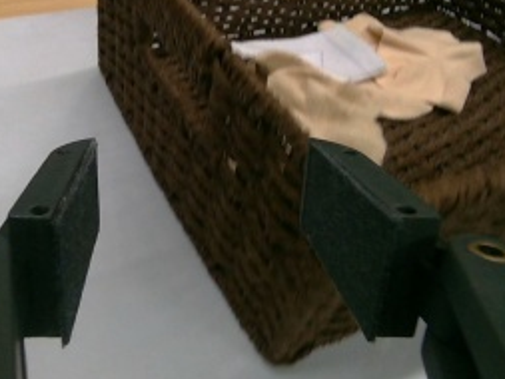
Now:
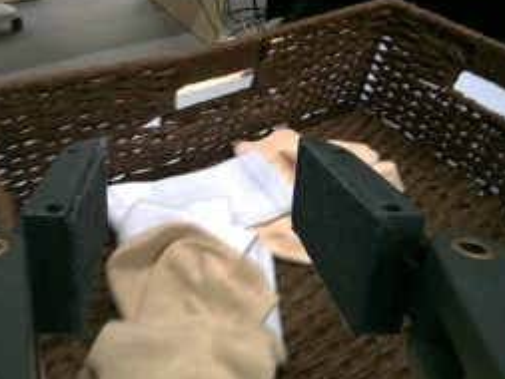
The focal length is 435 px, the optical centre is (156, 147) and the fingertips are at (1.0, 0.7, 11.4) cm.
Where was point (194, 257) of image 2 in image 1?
[298, 82]
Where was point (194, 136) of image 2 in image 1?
[285, 5]
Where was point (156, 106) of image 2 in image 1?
out of view
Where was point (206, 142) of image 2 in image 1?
[292, 16]
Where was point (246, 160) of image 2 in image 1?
[331, 34]
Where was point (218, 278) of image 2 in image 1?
[323, 95]
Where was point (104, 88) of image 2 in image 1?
out of view
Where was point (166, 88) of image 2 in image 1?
out of view
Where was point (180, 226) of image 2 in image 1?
[284, 56]
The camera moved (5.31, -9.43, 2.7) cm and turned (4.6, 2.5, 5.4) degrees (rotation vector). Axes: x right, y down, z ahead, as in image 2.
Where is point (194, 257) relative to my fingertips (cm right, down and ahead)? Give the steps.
In image 1: (298, 82)
Lens distortion: small
Without the rotation = (298, 82) rotated by (-4.6, -2.5, -5.4) degrees = (271, 106)
Disparity in y = 106 − 257 = -151 px
Pixels from centre = 106 − 147 = -41 px
Depth = (focal length × move down − pixels from centre × move ahead) ÷ disparity = (435 × (-9.43) − (-41) × 2.7) ÷ (-151) = (-4102.05 − (-110.7)) ÷ (-151) = -3991.35 ÷ (-151) = 26.4 cm
Right of the camera = (x − centre x) × depth ÷ focal length = (194 − 156) × 26.4 ÷ 435 = 2.3 cm
Down from the camera = (y − centre y) × depth ÷ focal length = (257 − 147) × 26.4 ÷ 435 = 6.7 cm
From the fingertips = (right, down, depth) − fingertips = (2.3, 6.7, 26.4) − (1.0, 0.7, 11.4) = (1.3, 6.0, 15.0) cm
Between the fingers? no
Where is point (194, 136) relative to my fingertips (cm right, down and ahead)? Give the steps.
In image 1: (285, 5)
Lens distortion: small
Without the rotation = (285, 5) rotated by (-4.6, -2.5, -5.4) degrees = (250, 34)
Disparity in y = 34 − 136 = -102 px
Pixels from centre = 34 − 147 = -113 px
Depth = (focal length × move down − pixels from centre × move ahead) ÷ disparity = (435 × (-9.43) − (-113) × 2.7) ÷ (-102) = (-4102.05 − (-305.1)) ÷ (-102) = -3796.95 ÷ (-102) = 37.2 cm
Right of the camera = (x − centre x) × depth ÷ focal length = (194 − 156) × 37.2 ÷ 435 = 3.2 cm
Down from the camera = (y − centre y) × depth ÷ focal length = (136 − 147) × 37.2 ÷ 435 = -0.9 cm
From the fingertips = (right, down, depth) − fingertips = (3.2, -0.9, 37.2) − (1.0, 0.7, 11.4) = (2.2, -1.6, 25.8) cm
Between the fingers? no
